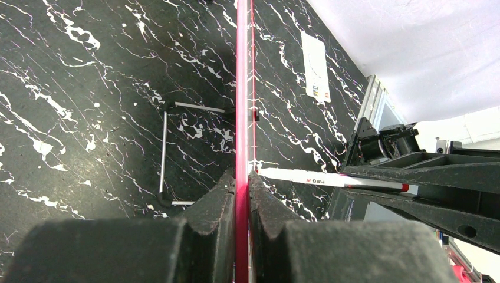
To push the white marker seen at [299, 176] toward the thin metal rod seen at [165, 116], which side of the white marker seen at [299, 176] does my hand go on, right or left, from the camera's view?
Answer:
right
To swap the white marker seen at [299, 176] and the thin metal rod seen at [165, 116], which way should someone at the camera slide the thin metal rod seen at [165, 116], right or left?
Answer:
right
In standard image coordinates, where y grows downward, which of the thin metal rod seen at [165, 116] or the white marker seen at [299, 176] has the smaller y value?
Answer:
the thin metal rod
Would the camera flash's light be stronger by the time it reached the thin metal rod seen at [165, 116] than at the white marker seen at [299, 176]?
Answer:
no
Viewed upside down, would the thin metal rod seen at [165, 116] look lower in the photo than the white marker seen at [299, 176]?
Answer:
yes
